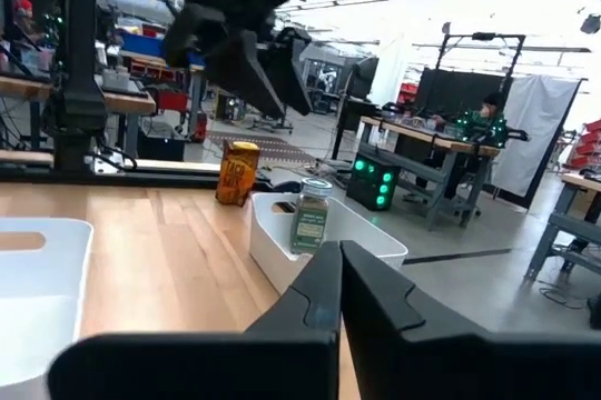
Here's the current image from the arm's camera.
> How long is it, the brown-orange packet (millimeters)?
120 millimetres
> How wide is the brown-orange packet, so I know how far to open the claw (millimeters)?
64 millimetres
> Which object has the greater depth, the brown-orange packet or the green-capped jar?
The brown-orange packet
